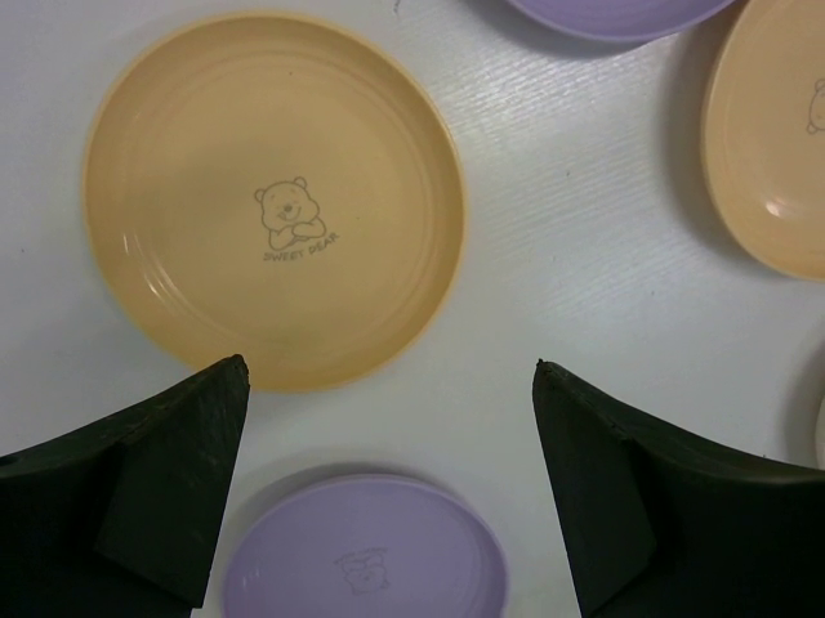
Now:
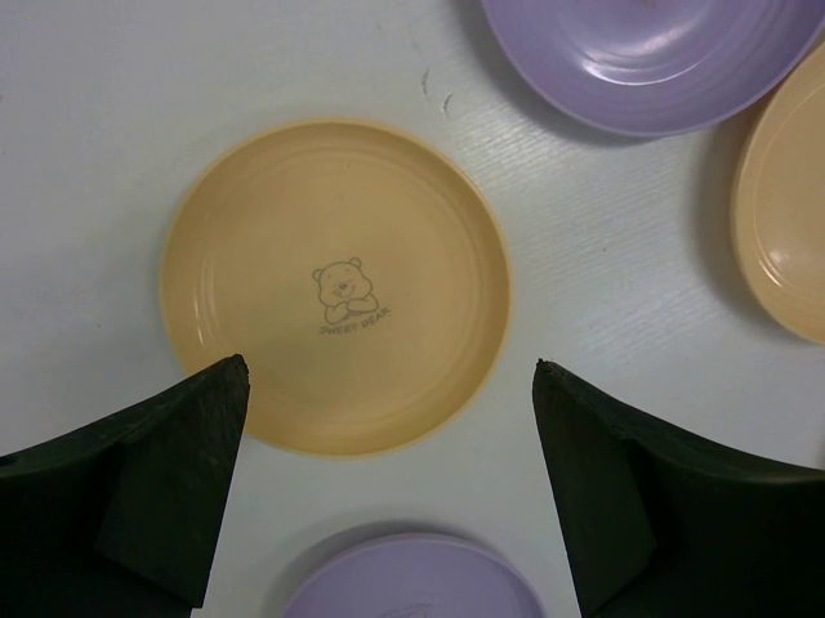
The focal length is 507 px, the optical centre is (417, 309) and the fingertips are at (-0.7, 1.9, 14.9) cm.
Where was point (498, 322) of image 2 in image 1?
[451, 247]
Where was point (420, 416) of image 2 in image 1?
[372, 348]
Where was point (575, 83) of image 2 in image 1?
out of view
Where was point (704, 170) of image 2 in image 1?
[676, 83]
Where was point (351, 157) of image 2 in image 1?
[294, 63]
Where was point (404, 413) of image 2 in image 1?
[355, 346]
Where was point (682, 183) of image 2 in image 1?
[652, 97]
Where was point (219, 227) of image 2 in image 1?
[149, 140]
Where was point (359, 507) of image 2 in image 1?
[313, 446]
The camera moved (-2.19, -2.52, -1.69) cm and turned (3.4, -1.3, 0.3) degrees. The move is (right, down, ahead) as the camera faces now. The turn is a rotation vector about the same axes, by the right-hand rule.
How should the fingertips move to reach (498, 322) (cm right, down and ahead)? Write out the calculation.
In image 1: (451, 247)
Lens distortion: small
Corrected for the turn = (451, 247) rotated by (-3.4, 1.3, -0.3) degrees = (462, 277)
Shift in y = 277 - 322 = -45 px
Pixels from centre = 277 - 309 = -32 px
Depth = (focal length × move down - pixels from centre × move ahead) / shift = (507 × (-2.52) - (-32) × (-1.69)) / (-45) = (-1277.64 - 54.08) / (-45) = -1331.72 / (-45) = 29.6 cm
Right of the camera = (x - centre x) × depth / focal length = (498 - 417) × 29.6 / 507 = 4.7 cm
Down from the camera = (y - centre y) × depth / focal length = (322 - 309) × 29.6 / 507 = 0.8 cm
From the fingertips = (right, down, depth) - fingertips = (4.7, 0.8, 29.6) - (-0.7, 1.9, 14.9) = (5.4, -1.1, 14.7) cm
Between the fingers? no
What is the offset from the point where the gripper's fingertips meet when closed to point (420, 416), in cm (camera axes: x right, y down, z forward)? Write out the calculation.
In image 1: (372, 348)
Lens distortion: small
Corrected for the turn = (372, 348) rotated by (-3.4, 1.3, -0.3) degrees = (384, 379)
Shift in y = 379 - 416 = -37 px
Pixels from centre = 379 - 309 = 70 px
Depth = (focal length × move down - pixels from centre × move ahead) / shift = (507 × (-2.52) - 70 × (-1.69)) / (-37) = (-1277.64 - (-118.3)) / (-37) = -1159.34 / (-37) = 31.3 cm
Right of the camera = (x - centre x) × depth / focal length = (420 - 417) × 31.3 / 507 = 0.2 cm
Down from the camera = (y - centre y) × depth / focal length = (416 - 309) × 31.3 / 507 = 6.6 cm
From the fingertips = (right, down, depth) - fingertips = (0.2, 6.6, 31.3) - (-0.7, 1.9, 14.9) = (0.9, 4.7, 16.4) cm
Between the fingers? no
